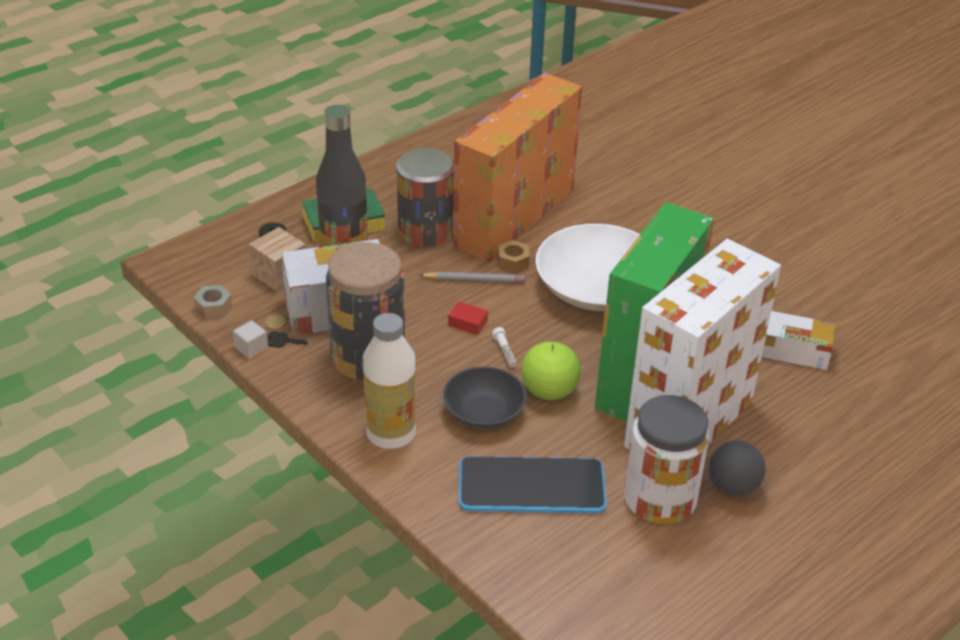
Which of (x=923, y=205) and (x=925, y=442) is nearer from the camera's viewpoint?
(x=925, y=442)

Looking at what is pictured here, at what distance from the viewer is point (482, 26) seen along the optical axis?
3.601 metres

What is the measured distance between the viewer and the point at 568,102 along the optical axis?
5.701 feet

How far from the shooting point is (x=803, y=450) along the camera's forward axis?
4.893 ft

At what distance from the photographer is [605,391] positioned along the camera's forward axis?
1.507m

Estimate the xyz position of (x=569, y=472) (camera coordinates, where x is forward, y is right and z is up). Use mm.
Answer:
(1447, 96, -163)

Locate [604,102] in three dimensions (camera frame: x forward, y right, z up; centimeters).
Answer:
(203.3, 18.7, 32.6)

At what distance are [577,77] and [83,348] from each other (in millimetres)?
1130

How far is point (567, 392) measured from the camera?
1519mm

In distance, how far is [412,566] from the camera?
7.277 feet

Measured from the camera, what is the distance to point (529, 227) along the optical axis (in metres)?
1.788

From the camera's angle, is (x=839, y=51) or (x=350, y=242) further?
(x=839, y=51)

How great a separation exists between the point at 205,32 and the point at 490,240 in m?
2.079

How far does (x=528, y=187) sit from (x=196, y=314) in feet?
1.469

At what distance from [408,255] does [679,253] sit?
1.414ft

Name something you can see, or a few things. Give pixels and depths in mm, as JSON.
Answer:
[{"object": "can", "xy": [425, 197], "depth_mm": 1695}, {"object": "cube", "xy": [250, 339], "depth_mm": 1568}]

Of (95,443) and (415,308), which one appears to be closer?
(415,308)

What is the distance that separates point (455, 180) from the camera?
1.685 m
